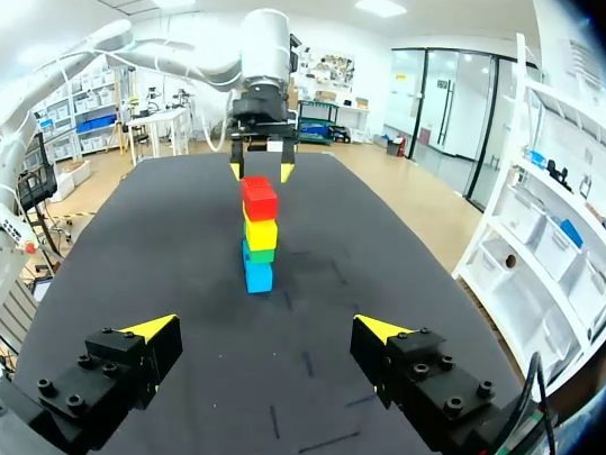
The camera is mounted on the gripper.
Estimate how far pixel [139, 185] lies from pixel [328, 108] in the physical scene.
a) 4.27 m
b) 8.68 m
a
What's the range from the camera to pixel [81, 162]?
a) 2.08 m
b) 1.46 m
a
Determine whether pixel [419, 173] is positioned farther from the camera than pixel [328, 108].
a) No
b) Yes
a
Please compare pixel [193, 367] and pixel [164, 253] and say which is nearer to the camera.
a) pixel [193, 367]
b) pixel [164, 253]
a
